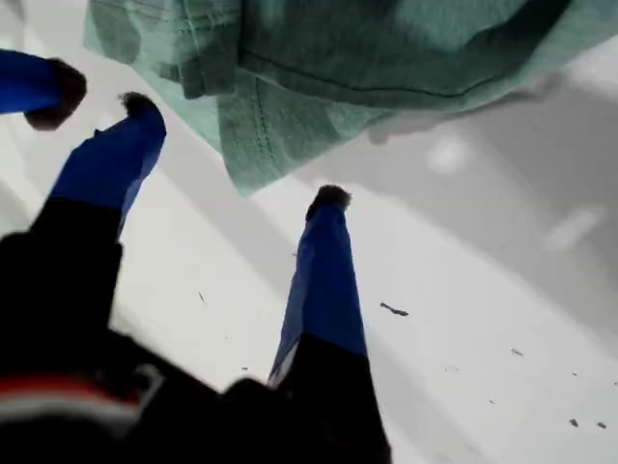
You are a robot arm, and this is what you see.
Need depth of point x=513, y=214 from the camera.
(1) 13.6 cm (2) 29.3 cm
1

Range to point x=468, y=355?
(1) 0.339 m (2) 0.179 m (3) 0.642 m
2

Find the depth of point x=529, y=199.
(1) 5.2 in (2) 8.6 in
1

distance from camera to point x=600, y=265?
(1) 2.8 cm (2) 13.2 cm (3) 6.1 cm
2

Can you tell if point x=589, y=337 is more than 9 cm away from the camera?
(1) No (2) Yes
2

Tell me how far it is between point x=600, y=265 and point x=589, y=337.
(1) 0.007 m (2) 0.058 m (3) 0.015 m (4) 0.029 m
4

